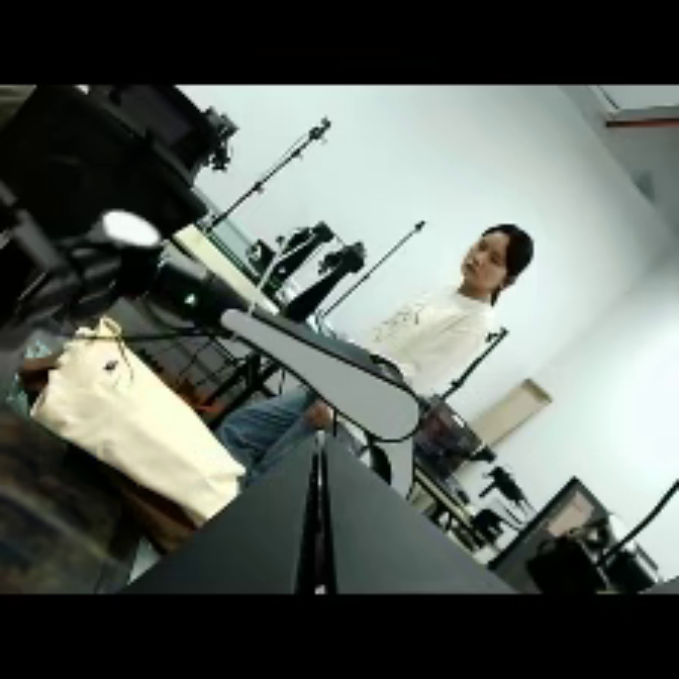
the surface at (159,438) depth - 0.94 metres
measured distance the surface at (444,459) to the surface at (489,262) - 1.44 metres
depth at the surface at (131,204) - 1.82 metres
